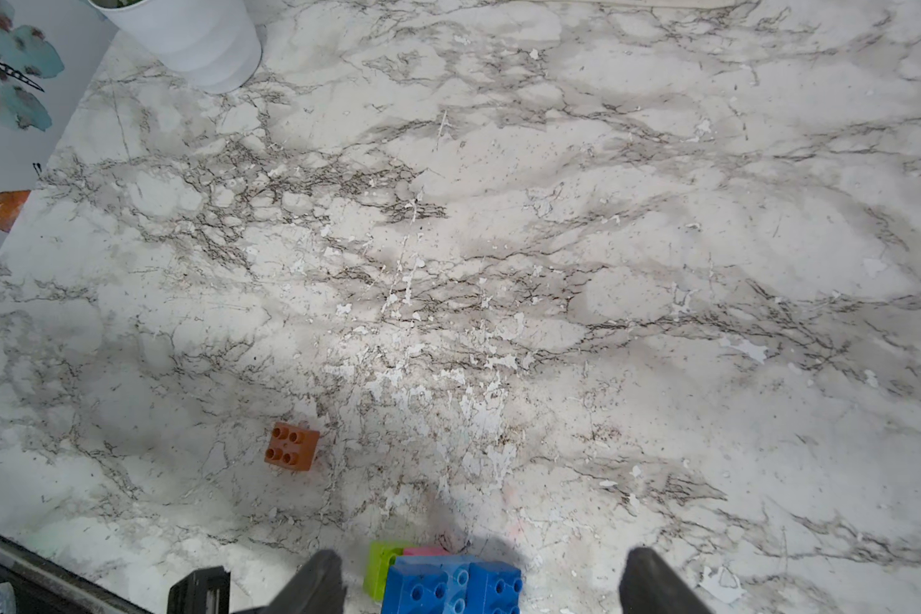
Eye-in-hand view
Taken left-right from the claw, the orange brick seen at (x=290, y=447) is located 150 mm left.
Depth-wise, along the approach, the orange brick seen at (x=290, y=447) lies in front of the fingers by 206 mm.
